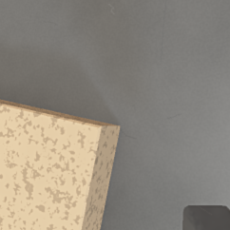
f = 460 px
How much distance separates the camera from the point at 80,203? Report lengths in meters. Approximately 0.179 metres.
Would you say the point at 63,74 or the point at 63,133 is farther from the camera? The point at 63,74.
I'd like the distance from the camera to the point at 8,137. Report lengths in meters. Approximately 0.189 metres.
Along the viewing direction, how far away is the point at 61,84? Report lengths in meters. Approximately 0.210 metres.
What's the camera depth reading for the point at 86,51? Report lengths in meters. Approximately 0.206 metres.
